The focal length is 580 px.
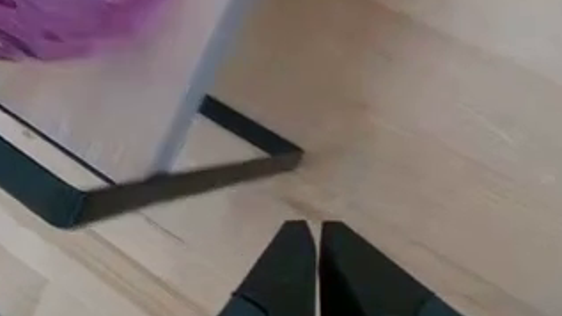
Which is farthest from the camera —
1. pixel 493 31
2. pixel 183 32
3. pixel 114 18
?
pixel 493 31

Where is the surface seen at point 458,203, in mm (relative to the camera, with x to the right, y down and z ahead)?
(85, 22, 279)

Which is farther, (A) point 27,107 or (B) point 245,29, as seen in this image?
(B) point 245,29

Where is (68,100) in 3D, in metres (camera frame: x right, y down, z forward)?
(-0.066, -0.018, 0.177)

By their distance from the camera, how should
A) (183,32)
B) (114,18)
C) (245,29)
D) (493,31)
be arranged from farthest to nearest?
(245,29) > (493,31) > (183,32) > (114,18)

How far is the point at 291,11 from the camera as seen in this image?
301 mm

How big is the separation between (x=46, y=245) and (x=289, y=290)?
329 millimetres

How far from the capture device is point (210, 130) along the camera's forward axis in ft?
1.053

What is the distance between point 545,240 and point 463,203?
39mm

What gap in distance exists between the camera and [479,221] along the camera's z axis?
0.277 meters

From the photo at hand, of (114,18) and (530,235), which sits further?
(530,235)

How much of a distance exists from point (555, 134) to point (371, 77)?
0.291ft

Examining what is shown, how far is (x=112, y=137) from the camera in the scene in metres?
0.173

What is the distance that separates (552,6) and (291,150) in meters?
0.139

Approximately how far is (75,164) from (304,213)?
0.160 metres

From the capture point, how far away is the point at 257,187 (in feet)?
1.030

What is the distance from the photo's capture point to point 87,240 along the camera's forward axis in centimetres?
35.4

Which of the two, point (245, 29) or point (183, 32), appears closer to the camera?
point (183, 32)

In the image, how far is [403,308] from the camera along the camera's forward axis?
70 millimetres

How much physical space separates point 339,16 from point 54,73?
0.159 m

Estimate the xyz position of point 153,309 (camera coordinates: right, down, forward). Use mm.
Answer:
(-76, 89, 341)

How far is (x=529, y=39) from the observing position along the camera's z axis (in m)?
0.264

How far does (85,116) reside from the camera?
0.175m
